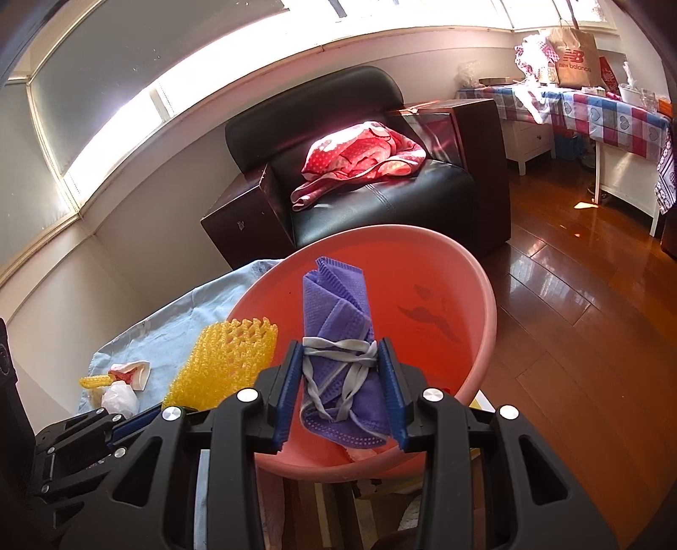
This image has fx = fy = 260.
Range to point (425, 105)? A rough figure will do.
721 mm
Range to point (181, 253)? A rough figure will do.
1274 mm
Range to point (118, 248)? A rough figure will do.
1110 mm
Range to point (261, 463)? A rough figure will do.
109 mm
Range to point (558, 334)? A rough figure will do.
516 mm
